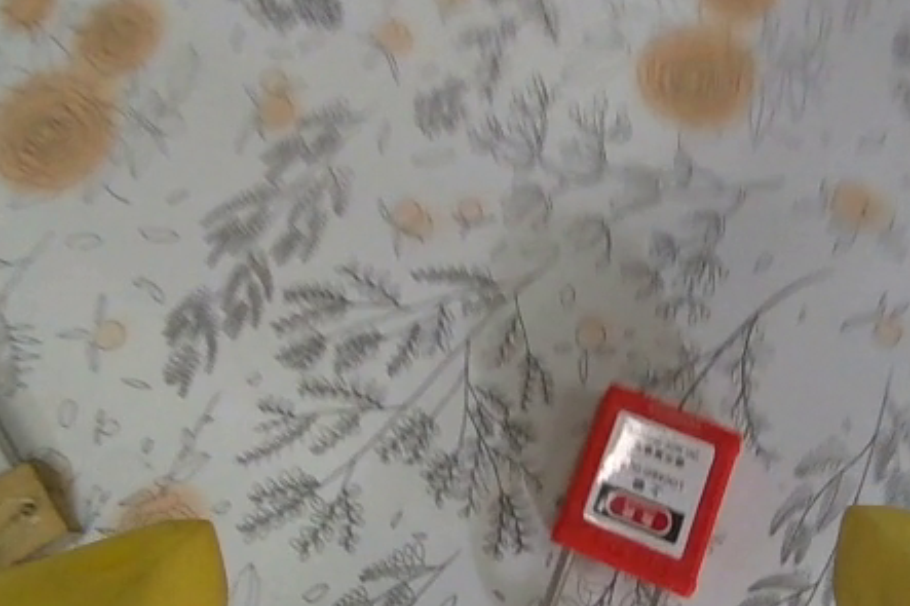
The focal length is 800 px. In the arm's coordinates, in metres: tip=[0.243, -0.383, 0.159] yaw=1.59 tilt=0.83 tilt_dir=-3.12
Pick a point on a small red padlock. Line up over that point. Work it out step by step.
Small red padlock: pixel (646, 489)
Going straight down, the gripper lands at: (527, 569)
Offset right in the picture: about 0.032 m
Offset up in the picture: about 0.019 m
Picture right, in the arm's axes = (cos(yaw), sin(yaw)) = (cos(1.59), sin(1.59)) = (-0.019, 1.000)
Picture up, in the arm's axes = (-sin(yaw), cos(yaw)) = (-1.000, -0.019)
Move = offset right * picture right + offset up * picture up = 0.032 * (-0.019, 1.000) + 0.019 * (-1.000, -0.019) = (-0.020, 0.032) m
Goal = tip + move = (0.243, -0.383) + (-0.020, 0.032) = (0.223, -0.351) m
Length of the move = sqrt((-0.020)^2 + 0.032^2) = 0.038 m
Lined up to begin with (within 0.02 m)? 0.038 >= 0.02, so no
